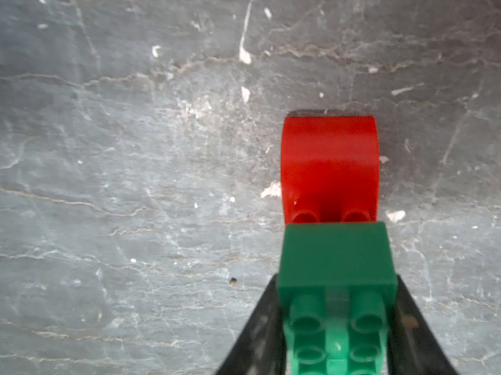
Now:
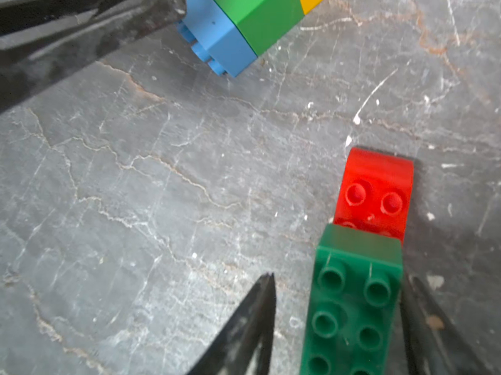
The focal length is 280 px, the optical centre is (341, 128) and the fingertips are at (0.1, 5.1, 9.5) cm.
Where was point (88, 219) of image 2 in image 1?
out of view
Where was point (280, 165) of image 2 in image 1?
[166, 153]
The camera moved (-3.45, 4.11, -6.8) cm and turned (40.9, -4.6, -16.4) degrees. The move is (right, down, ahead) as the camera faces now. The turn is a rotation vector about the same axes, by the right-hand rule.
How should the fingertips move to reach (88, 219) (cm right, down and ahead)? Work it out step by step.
Same point in image 1: out of view, so can't triangulate
Depth ≈ 15.6 cm
Right of the camera ≈ -14.2 cm
Down from the camera ≈ 4.7 cm
Offset = (right, down, depth) - fingertips = (-14.2, 4.7, 15.6) - (0.1, 5.1, 9.5) = (-14.3, -0.4, 6.1) cm
Between the fingers? no
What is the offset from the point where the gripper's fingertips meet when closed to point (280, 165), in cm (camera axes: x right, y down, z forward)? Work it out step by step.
Same point in image 1: (166, 153)
Lens distortion: small
Corrected for the turn = (166, 153) rotated by (-40.9, 4.6, 16.4) degrees = (115, 328)
Parallax in x = 115 - 280 = -165 px
Pixels from centre = 115 - 341 = -226 px
Depth = (focal length · move right - pixels from centre · move ahead) / parallax = (280 · (-3.45) - (-226) · (-6.8)) / (-165) = (-966 - 1536.8) / (-165) = -2502.8 / (-165) = 15.2 cm
Right of the camera = (x - centre x) · depth / focal length = (280 - 341) · 15.2 / 280 = -3.3 cm
Down from the camera = (y - centre y) · depth / focal length = (165 - 128) · 15.2 / 280 = 2.0 cm
Offset = (right, down, depth) - fingertips = (-3.3, 2.0, 15.2) - (0.1, 5.1, 9.5) = (-3.4, -3.1, 5.7) cm
Between the fingers? no
